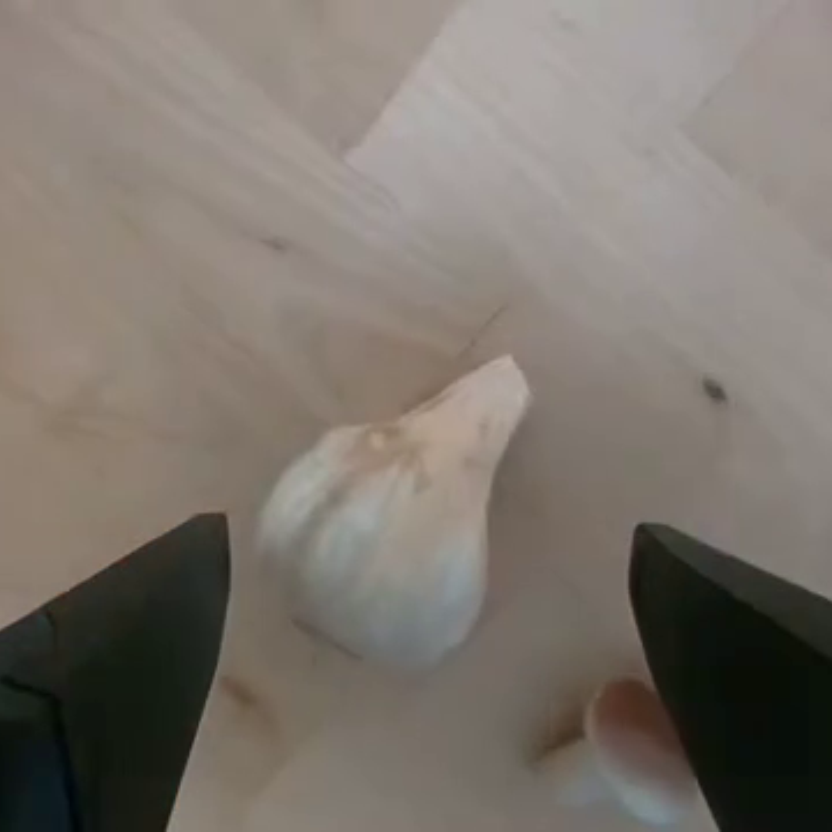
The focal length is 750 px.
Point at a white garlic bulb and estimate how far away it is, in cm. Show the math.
Pixel: (387, 521)
Endpoints: (282, 473), (487, 520)
Span in pixels = sqrt((487 - 282)^2 + (520 - 473)^2) = 210 px
Real span ≈ 4.1 cm
Distance from the camera = focal length * real span / span in pixels = 750 * 4.1 / 210 = 14.6 cm
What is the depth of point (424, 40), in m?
0.154
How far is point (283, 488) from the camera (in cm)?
14.6
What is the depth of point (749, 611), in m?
0.079
